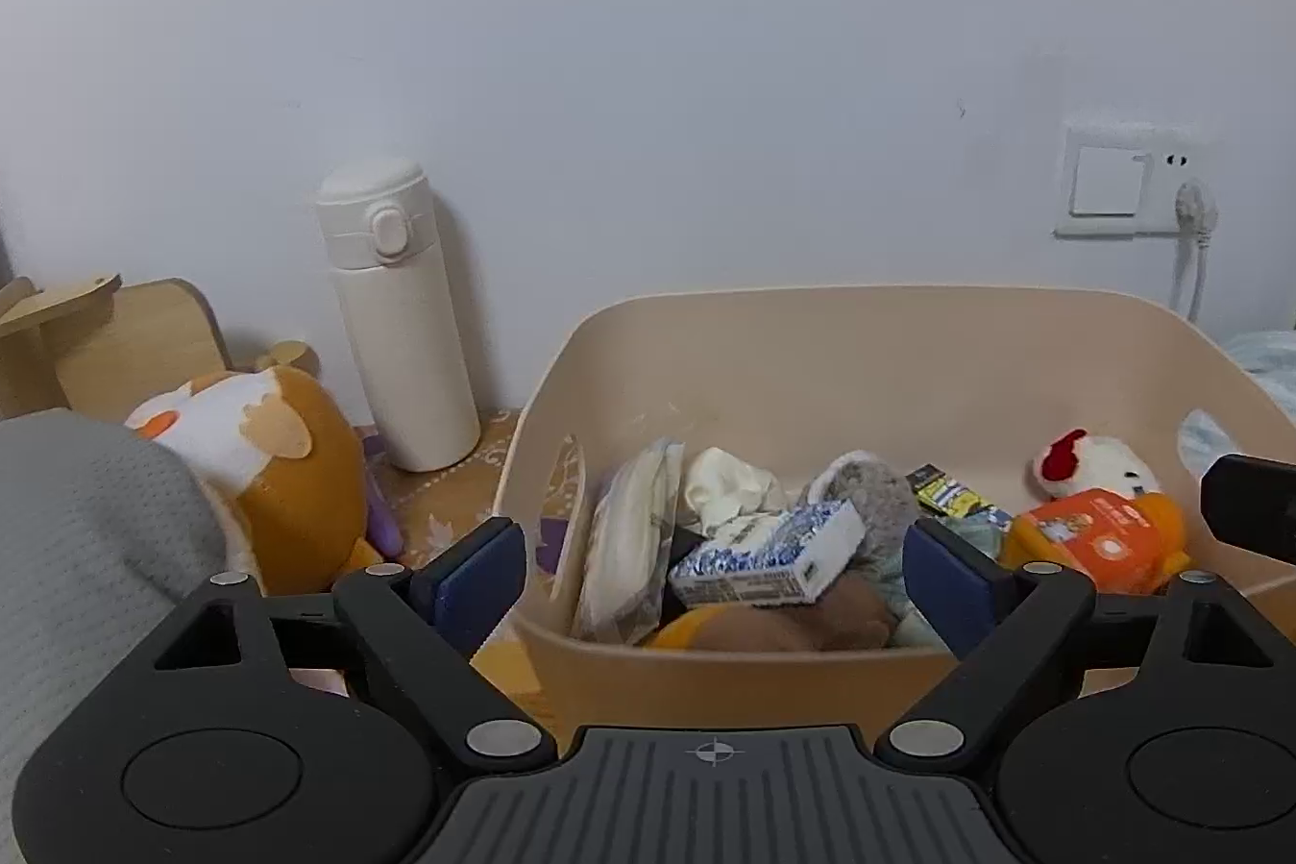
Input: How long is the blue-and-white carton at <767, 560> in actual size?
Output: approximately 7.5 cm
Input: How far are the blue-and-white carton at <767, 560> and the beige plastic bin at <872, 344> from each other?
Output: approximately 14.2 cm
Input: How far would I have to move to get from the orange bottle at <1098, 536> to the white thermos at <402, 315> in a straight line?
Output: approximately 35.4 cm
Input: nearer the camera? the orange-and-white plush at <267, 469> or the beige plastic bin at <872, 344>
Output: the orange-and-white plush
Input: Distance of the orange bottle at <1098, 536> from the lens?
Output: approximately 25.6 cm
